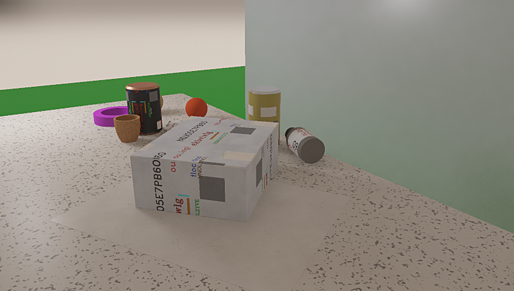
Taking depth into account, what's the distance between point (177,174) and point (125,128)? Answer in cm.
approx. 34.0 centimetres
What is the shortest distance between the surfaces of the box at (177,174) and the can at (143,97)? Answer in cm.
approx. 17.3 centimetres
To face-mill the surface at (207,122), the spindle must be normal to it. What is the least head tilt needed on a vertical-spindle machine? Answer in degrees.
approx. 0°
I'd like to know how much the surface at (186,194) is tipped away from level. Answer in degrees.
approx. 90°
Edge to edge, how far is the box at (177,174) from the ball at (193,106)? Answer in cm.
approx. 23.9 centimetres
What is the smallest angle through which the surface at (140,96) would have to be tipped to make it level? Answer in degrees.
approx. 90°
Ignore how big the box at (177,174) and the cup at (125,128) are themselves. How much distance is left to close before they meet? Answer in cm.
approx. 15.4 centimetres
